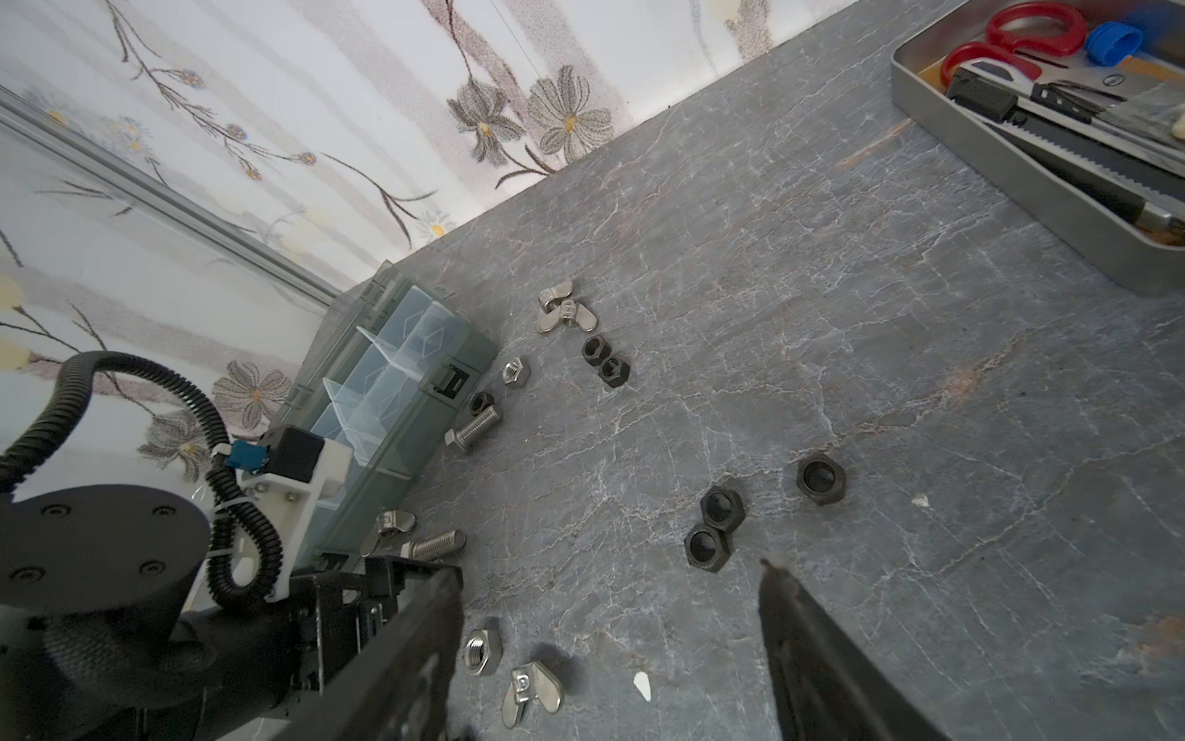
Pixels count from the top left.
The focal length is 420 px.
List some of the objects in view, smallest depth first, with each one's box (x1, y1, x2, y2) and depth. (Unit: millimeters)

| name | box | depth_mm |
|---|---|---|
| black hex nut | [796, 453, 846, 505] | 216 |
| black hex nut | [684, 524, 730, 572] | 229 |
| black hex nut | [700, 486, 746, 533] | 235 |
| red-handled scissors | [941, 2, 1087, 85] | 260 |
| silver hex nut | [462, 629, 502, 676] | 281 |
| black hex nut | [599, 356, 631, 388] | 325 |
| black hex nut | [582, 334, 612, 367] | 345 |
| silver hex nut | [502, 356, 530, 388] | 383 |

